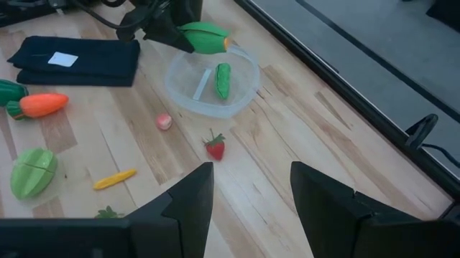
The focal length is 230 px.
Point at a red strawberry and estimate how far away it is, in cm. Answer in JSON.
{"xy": [214, 145], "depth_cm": 39.6}
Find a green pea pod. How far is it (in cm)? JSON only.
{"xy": [224, 68], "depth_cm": 47.5}
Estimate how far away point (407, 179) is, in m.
0.41
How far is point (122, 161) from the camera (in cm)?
39.8
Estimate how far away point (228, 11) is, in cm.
62.9
